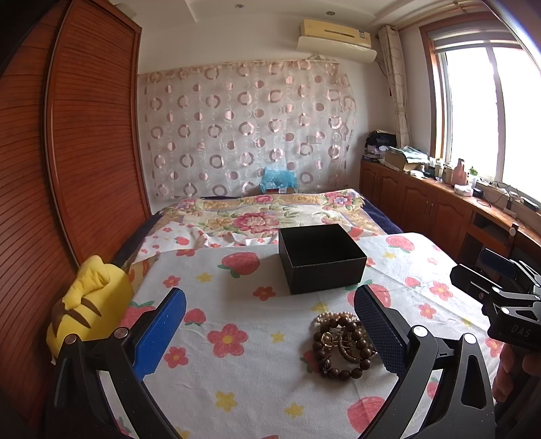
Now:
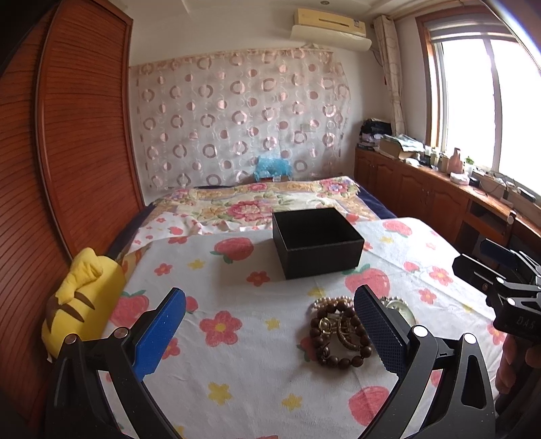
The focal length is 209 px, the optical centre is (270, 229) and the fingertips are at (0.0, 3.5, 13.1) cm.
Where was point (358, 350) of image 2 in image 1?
[358, 363]
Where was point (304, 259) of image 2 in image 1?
[309, 275]
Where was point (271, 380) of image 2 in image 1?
[275, 389]
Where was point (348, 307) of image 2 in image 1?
[350, 322]
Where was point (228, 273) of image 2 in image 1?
[235, 287]
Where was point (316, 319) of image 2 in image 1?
[319, 333]
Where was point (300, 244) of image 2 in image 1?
[305, 262]
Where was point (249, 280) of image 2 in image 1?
[255, 295]
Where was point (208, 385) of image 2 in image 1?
[215, 394]
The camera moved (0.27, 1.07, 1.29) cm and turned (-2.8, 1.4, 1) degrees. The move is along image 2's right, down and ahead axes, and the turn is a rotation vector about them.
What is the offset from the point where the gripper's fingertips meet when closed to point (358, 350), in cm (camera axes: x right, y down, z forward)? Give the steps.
Match in image 1: (358, 363)
Lens distortion: too large to triangulate
Depth ≈ 19.7 cm
Right of the camera ≈ 10.3 cm
Down from the camera ≈ 14.1 cm
From the fingertips = (right, down, depth) − fingertips = (10.3, 14.1, 19.7) − (0.0, 3.5, 13.1) = (10.3, 10.6, 6.6) cm
Between the fingers? no
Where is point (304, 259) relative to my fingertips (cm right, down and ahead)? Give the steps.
Match in image 1: (309, 275)
Lens distortion: small
With the camera's turn undone = (309, 275) rotated by (2.8, -1.4, -1) degrees = (304, 264)
Shift in y = 264 − 259 = 5 px, too small to triangulate
Depth ≈ 29.6 cm
Right of the camera ≈ 5.0 cm
Down from the camera ≈ 4.3 cm
From the fingertips = (right, down, depth) − fingertips = (5.0, 4.3, 29.6) − (0.0, 3.5, 13.1) = (5.0, 0.8, 16.5) cm
Between the fingers? no
